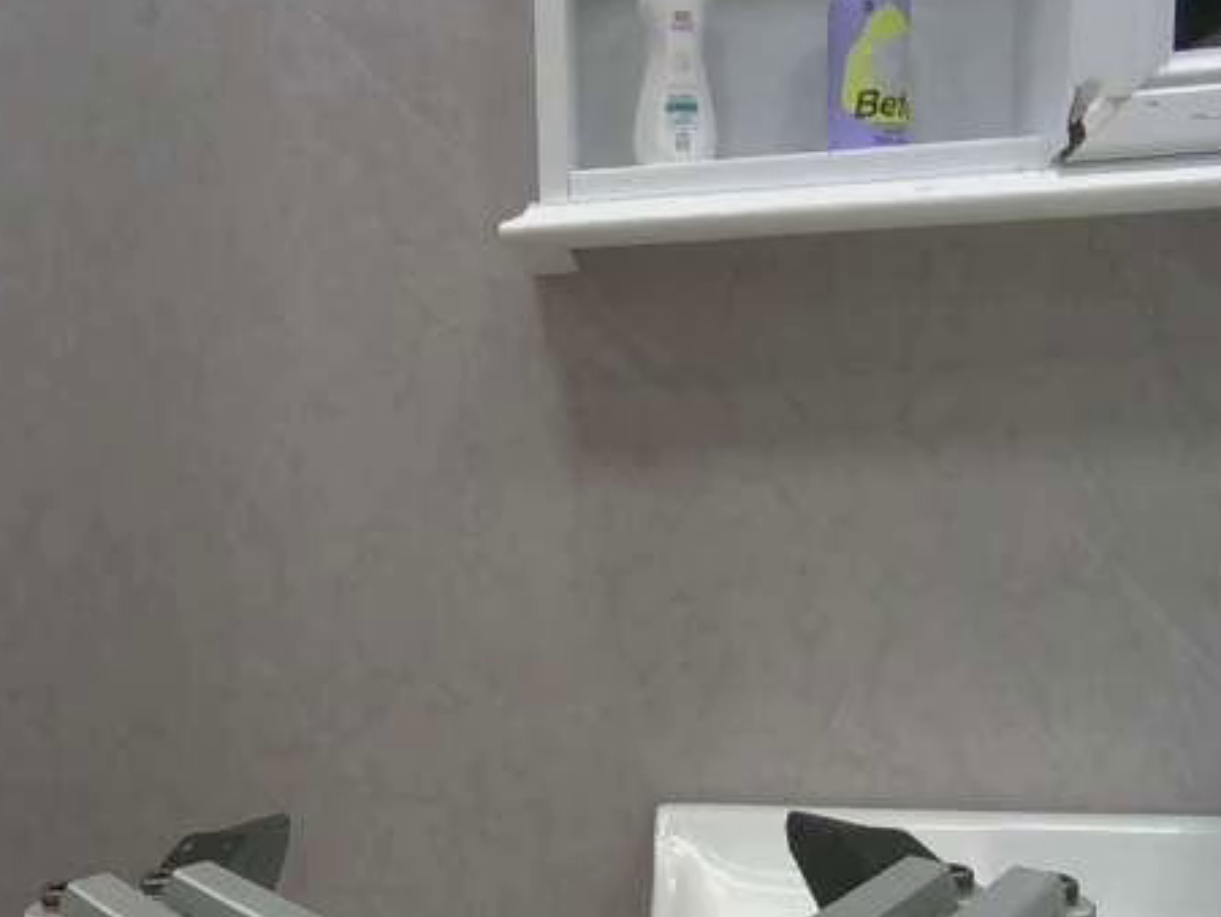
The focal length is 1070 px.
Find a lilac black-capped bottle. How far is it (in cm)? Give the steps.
Location: (869, 12)
Opposite edges: (828, 40), (910, 40)
Apparent size = 910 − 828 = 82 px
True size ≈ 4.4 cm
Distance = focal length × true size ÷ apparent size = 1070 × 4.4 ÷ 82 = 57.4 cm
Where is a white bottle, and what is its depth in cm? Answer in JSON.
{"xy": [676, 107], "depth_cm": 61.5}
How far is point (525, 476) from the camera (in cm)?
73.0
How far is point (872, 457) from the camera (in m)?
0.685
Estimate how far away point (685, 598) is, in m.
0.721
